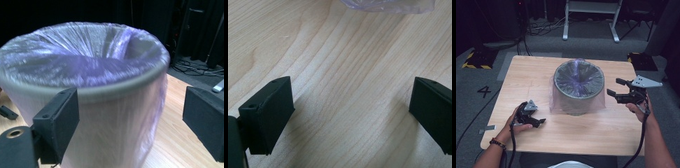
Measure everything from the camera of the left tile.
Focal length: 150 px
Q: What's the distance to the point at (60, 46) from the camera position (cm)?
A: The camera is 25.4 centimeters from the point at (60, 46).
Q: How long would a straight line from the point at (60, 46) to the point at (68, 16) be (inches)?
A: My estimate is 44.8 inches.
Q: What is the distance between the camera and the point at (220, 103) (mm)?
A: About 73 millimeters from the camera.
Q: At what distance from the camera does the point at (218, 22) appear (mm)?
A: It's about 1680 millimeters away.
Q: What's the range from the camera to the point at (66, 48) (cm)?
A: The camera is 25.7 centimeters from the point at (66, 48).
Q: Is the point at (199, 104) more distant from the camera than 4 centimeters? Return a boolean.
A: true
